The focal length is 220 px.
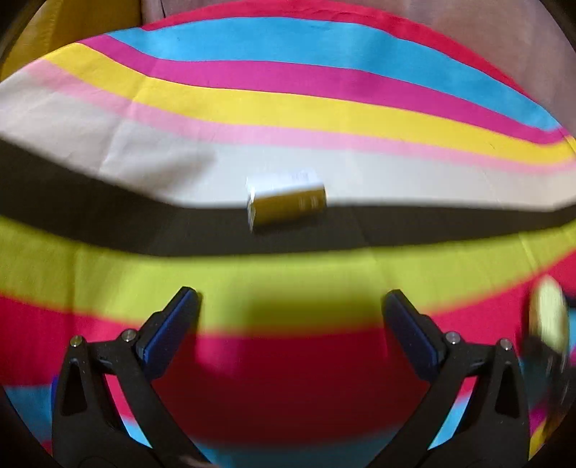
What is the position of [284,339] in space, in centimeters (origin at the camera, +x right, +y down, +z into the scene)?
(-0.2, 5.4, 10.0)

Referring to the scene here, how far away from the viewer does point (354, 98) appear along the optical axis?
0.221 meters

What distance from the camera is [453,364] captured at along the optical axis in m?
0.046

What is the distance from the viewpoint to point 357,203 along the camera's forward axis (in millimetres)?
162

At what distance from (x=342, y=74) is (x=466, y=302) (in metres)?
0.264

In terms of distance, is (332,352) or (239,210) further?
(239,210)

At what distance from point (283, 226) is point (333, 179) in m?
0.064

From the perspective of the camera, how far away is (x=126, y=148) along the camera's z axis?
131mm

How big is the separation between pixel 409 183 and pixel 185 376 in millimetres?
222

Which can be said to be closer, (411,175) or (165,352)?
(165,352)

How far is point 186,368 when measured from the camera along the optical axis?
8.6 cm

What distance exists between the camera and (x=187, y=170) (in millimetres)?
165

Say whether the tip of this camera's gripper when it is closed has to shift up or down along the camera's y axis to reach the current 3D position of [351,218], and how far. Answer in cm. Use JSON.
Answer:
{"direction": "up", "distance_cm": 4.3}

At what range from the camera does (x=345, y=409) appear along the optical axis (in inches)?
3.02

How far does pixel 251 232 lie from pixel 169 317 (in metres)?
0.077

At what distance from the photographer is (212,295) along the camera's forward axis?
0.371ft

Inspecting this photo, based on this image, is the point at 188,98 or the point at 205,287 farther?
the point at 188,98

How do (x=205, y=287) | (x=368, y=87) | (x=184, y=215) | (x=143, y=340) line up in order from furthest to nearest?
1. (x=368, y=87)
2. (x=184, y=215)
3. (x=205, y=287)
4. (x=143, y=340)

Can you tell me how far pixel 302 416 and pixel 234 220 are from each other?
0.408 feet

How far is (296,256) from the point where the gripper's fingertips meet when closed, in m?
0.020

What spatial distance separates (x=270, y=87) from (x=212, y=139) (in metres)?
0.096

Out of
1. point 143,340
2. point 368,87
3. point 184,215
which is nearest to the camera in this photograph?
point 143,340

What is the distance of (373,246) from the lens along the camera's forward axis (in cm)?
13.7

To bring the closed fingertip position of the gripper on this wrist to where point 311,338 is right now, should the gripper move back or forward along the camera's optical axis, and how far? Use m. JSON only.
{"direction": "back", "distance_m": 0.030}

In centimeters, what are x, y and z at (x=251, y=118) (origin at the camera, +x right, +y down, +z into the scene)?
(-3.7, -11.2, 20.0)

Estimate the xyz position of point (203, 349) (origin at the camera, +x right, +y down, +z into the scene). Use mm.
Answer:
(-43, 60, 94)

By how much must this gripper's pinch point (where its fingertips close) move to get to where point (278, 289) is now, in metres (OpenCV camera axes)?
(-0.006, -0.003, -0.013)
